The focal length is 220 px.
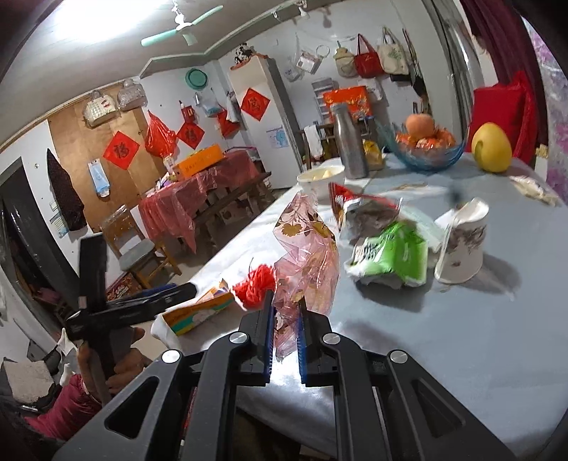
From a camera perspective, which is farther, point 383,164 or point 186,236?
point 186,236

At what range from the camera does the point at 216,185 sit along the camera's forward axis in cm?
166.6

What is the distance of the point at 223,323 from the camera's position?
0.270 metres

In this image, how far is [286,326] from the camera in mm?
113

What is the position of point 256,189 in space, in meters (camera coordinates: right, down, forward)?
(-0.286, -0.520, 2.129)

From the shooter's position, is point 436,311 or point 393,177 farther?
point 393,177

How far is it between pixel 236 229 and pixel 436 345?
7.368ft

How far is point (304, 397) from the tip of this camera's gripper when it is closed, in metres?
0.110

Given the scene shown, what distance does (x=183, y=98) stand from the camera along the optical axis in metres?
2.159

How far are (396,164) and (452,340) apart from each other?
550mm

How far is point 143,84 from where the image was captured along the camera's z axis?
1669 millimetres

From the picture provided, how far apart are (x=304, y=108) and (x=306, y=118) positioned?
0.133m

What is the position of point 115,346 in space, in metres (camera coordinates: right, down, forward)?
(-0.181, 0.111, 0.160)

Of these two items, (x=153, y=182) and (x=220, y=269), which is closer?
(x=220, y=269)

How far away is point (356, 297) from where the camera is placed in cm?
23.9

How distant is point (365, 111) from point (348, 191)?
1961 millimetres

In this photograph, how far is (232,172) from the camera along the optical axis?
1.792 metres

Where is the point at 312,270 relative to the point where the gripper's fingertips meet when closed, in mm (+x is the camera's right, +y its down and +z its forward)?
(15, -20, 0)

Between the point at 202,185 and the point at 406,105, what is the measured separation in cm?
219.6

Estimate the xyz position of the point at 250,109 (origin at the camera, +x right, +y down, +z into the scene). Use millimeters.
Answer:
(-432, -1622, 2289)

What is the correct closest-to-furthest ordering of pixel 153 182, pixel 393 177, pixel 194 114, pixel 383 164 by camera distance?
1. pixel 393 177
2. pixel 383 164
3. pixel 153 182
4. pixel 194 114

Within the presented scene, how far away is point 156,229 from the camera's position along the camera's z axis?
176.4 centimetres

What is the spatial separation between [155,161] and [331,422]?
8.639 feet

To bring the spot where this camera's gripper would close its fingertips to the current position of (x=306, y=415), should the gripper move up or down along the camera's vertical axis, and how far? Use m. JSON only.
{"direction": "down", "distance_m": 0.117}

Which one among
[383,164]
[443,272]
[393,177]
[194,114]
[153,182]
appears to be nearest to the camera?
[443,272]

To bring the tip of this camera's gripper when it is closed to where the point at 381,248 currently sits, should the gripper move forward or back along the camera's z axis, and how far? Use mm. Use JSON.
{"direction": "forward", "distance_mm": 91}

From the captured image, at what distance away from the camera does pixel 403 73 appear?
1427 millimetres
